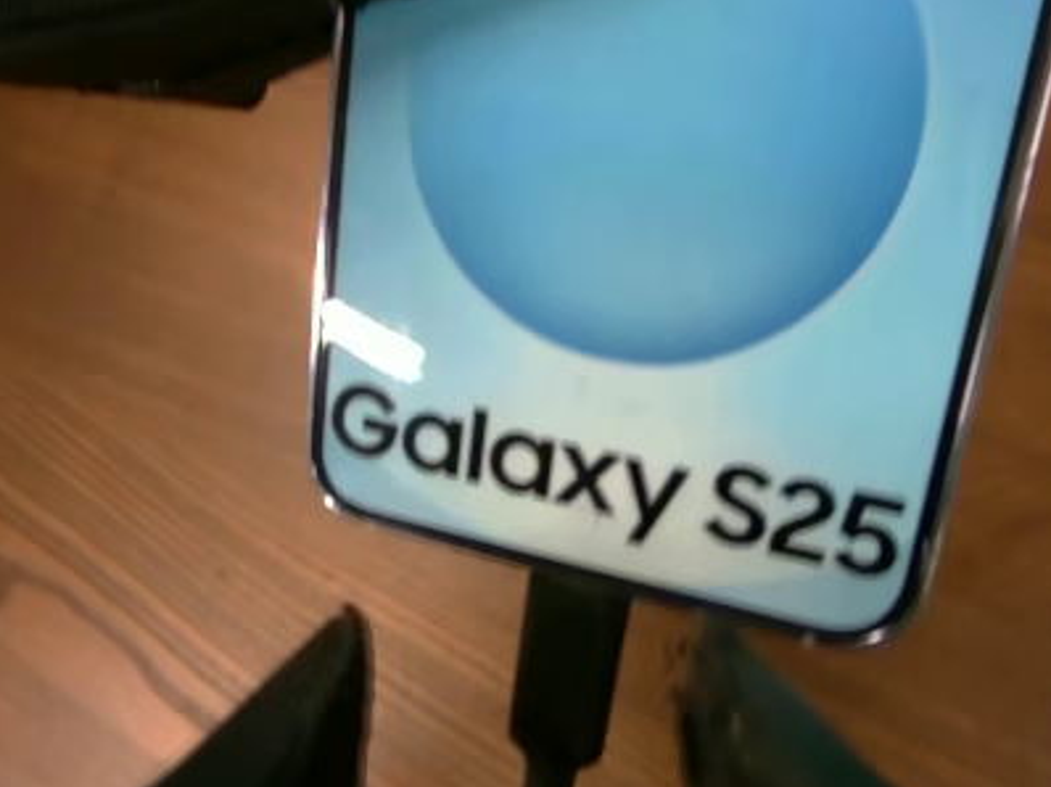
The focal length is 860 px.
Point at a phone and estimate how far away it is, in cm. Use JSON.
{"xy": [687, 128], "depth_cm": 8.5}
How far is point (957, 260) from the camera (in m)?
0.08
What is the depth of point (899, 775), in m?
0.36
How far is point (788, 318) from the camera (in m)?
0.09
